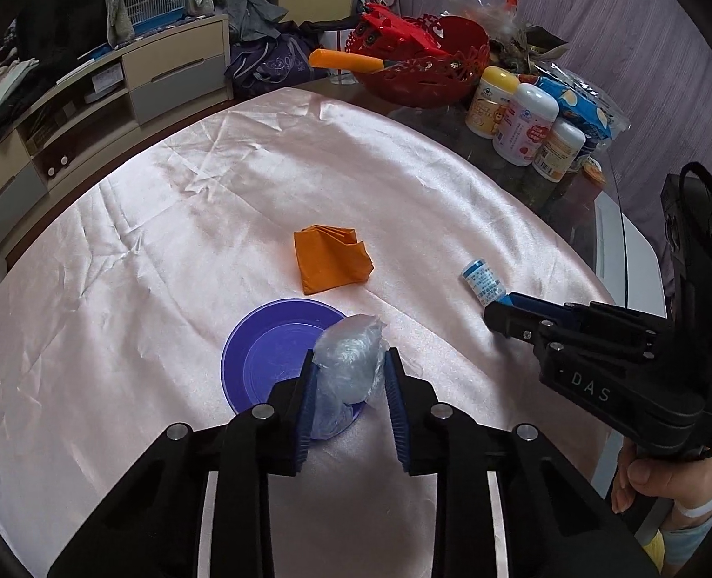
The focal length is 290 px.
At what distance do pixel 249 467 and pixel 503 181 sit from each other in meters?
0.361

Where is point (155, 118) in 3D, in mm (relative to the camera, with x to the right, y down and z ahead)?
(-887, -750, 863)

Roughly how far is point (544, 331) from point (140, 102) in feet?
4.681

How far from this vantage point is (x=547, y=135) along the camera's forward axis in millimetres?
272

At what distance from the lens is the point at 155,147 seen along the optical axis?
0.240 m

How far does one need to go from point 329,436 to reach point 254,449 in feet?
0.241

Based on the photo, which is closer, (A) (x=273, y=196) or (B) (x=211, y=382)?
(B) (x=211, y=382)

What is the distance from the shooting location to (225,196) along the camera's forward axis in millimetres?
207

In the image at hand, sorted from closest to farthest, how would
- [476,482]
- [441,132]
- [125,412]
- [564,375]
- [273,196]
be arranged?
[476,482] → [564,375] → [125,412] → [273,196] → [441,132]

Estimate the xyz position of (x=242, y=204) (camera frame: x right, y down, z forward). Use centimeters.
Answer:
(-8.8, -6.6, 20.4)

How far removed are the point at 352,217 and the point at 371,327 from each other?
0.112m

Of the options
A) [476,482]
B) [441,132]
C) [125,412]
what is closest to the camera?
[476,482]

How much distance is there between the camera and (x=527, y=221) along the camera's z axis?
0.211 meters

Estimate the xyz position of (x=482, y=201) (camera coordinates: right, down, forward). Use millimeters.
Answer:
(109, -75, 221)

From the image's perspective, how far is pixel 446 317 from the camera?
0.176m

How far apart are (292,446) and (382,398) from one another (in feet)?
0.285

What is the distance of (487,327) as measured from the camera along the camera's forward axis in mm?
176

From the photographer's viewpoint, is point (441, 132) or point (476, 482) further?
point (441, 132)

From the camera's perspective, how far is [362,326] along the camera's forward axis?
121 millimetres

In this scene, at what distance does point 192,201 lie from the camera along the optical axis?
0.201 meters

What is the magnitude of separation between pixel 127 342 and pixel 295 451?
0.148m

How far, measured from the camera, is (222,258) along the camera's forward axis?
0.583 ft

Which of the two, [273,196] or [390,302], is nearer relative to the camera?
[390,302]
